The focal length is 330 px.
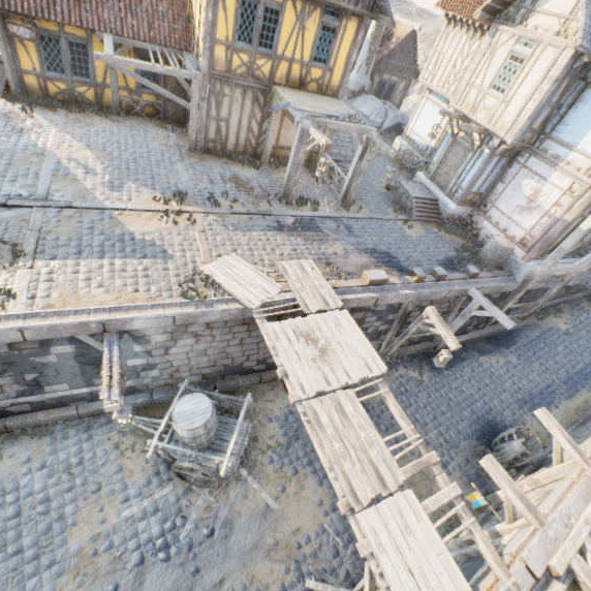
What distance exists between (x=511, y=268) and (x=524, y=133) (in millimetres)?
5057

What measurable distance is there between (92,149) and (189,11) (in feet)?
22.3

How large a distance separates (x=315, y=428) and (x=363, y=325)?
5.44 m

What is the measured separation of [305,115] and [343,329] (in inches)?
297

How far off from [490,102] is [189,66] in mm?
11761

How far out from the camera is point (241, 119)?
43.7 feet

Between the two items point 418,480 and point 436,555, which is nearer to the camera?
point 436,555

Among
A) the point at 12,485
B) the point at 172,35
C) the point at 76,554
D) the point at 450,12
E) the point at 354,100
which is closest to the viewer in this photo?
the point at 76,554

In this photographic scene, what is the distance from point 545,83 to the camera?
36.9 ft

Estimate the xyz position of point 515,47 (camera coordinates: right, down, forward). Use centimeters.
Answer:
(810, -918, 1217)

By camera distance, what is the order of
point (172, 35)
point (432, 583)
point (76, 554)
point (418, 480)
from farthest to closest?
point (172, 35), point (418, 480), point (76, 554), point (432, 583)

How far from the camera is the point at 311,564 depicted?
7868mm

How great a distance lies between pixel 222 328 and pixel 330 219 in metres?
6.44

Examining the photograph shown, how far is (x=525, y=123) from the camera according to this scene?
39.2 ft

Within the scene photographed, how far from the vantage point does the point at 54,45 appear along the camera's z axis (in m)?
12.1

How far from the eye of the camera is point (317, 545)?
322 inches

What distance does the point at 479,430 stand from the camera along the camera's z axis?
11918 mm

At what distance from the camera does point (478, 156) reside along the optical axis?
45.3 feet

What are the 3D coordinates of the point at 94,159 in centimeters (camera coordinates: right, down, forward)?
(-694, -469, 1128)

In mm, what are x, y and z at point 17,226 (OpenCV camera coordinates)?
(-7051, -1742, 8276)

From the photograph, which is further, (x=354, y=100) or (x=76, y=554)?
(x=354, y=100)

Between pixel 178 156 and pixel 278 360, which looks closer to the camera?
pixel 278 360

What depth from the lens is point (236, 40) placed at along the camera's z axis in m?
11.4
